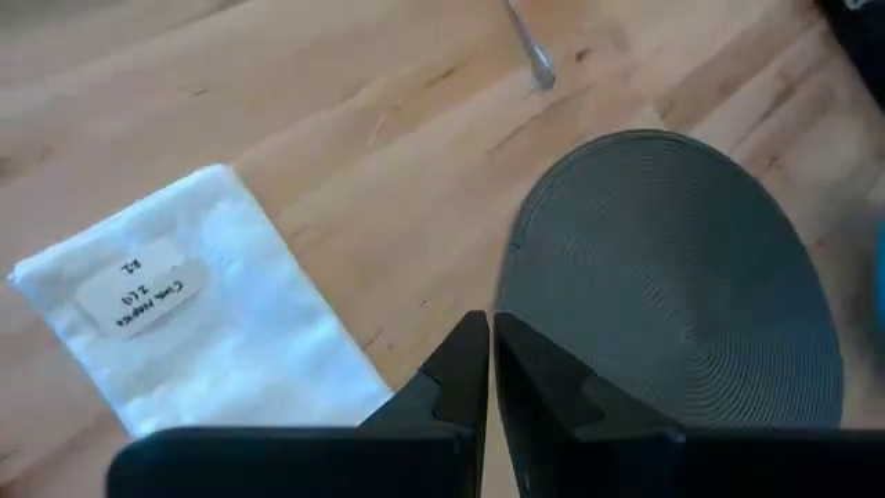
How wide does the hand have to open to take the small handwritten label?
1: 14 mm
2: 23 mm
3: 37 mm
=> 3: 37 mm
